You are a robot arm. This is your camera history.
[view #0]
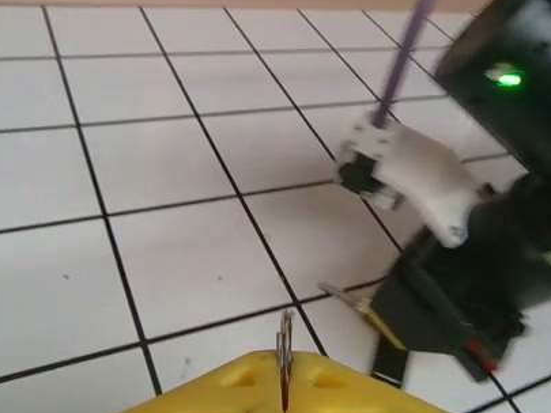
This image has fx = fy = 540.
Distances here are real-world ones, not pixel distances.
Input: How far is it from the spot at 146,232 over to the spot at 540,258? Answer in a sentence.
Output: The actual distance between the spot at 146,232 and the spot at 540,258 is close to 23.9 cm.
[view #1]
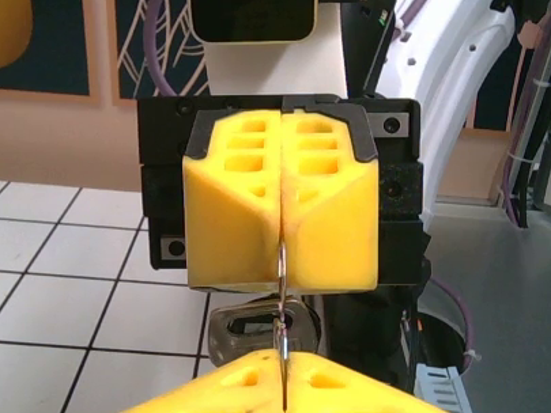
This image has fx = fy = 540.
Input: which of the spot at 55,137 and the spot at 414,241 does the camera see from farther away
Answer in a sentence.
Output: In this photo, of the spot at 55,137 and the spot at 414,241, the more distant one is the spot at 55,137.
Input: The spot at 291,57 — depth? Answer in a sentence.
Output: The depth of the spot at 291,57 is 19.1 cm.
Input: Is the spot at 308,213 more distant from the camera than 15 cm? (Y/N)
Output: N
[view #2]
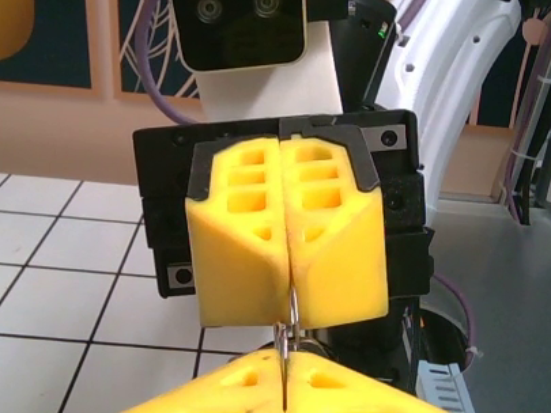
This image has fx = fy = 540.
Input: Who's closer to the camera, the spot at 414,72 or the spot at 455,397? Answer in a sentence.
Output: Comparing the spot at 414,72 and the spot at 455,397, the smaller distance from the camera belongs to the spot at 414,72.
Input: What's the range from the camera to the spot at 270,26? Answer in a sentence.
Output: The range from the camera to the spot at 270,26 is 16.9 cm.
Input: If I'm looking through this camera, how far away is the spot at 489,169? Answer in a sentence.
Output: The depth of the spot at 489,169 is 78.3 cm.
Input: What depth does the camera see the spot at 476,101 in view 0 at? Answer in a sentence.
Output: Looking through the camera, the spot at 476,101 in view 0 is about 20.0 cm away.
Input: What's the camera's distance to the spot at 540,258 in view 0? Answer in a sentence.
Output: The depth of the spot at 540,258 in view 0 is 23.4 cm.
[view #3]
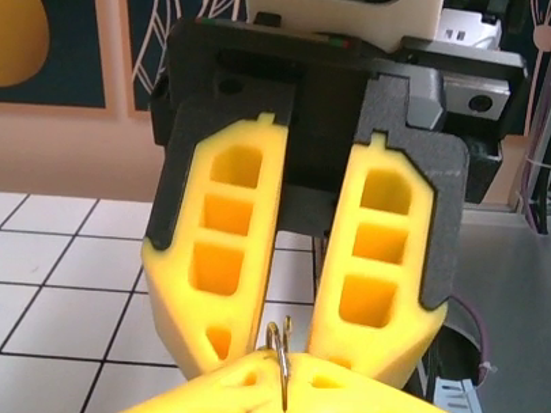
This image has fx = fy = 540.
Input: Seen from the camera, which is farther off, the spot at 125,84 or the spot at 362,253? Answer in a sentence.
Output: Looking at the spot at 125,84 and the spot at 362,253, the one further back is the spot at 125,84.
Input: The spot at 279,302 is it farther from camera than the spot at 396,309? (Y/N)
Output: Y
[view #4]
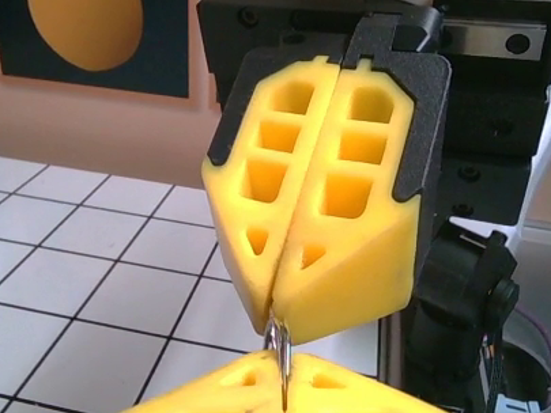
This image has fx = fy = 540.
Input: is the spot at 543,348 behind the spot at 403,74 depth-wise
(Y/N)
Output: Y
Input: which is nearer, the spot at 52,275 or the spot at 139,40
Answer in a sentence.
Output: The nearer to the camera, of the spot at 52,275 and the spot at 139,40, is the spot at 52,275.
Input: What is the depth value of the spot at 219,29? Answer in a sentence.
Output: From the lens, the spot at 219,29 is about 16.0 cm away.
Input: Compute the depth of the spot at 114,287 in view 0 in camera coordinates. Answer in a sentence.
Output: Relative to the camera, the spot at 114,287 in view 0 sits at a depth of 32.6 cm.
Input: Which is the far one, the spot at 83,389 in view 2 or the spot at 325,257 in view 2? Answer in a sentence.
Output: Of the spot at 83,389 in view 2 and the spot at 325,257 in view 2, the more distant from the viewpoint is the spot at 83,389 in view 2.
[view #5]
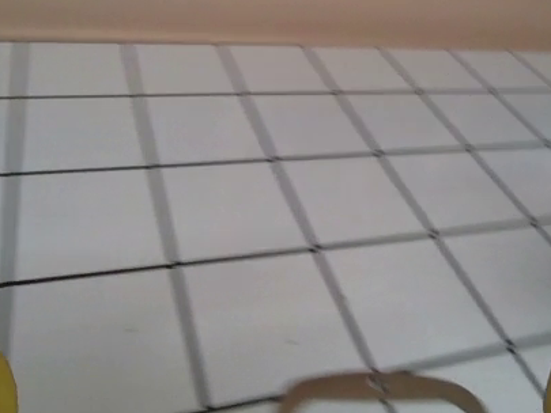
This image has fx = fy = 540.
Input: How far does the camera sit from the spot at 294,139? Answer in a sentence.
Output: The spot at 294,139 lies at roughly 47.5 cm from the camera.
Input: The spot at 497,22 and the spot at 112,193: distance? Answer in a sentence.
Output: In the real scene, the spot at 497,22 and the spot at 112,193 are separated by 57.6 cm, point to point.
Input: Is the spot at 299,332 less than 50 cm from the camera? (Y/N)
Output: Y
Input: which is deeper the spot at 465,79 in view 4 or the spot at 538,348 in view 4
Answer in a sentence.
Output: Looking at the spot at 465,79 in view 4 and the spot at 538,348 in view 4, the one further back is the spot at 538,348 in view 4.
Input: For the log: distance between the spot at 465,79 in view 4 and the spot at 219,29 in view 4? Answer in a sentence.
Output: In the real scene, the spot at 465,79 in view 4 and the spot at 219,29 in view 4 are separated by 7.4 cm, point to point.
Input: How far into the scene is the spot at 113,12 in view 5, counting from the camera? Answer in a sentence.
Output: The spot at 113,12 in view 5 appears at a camera distance of 55.6 cm.
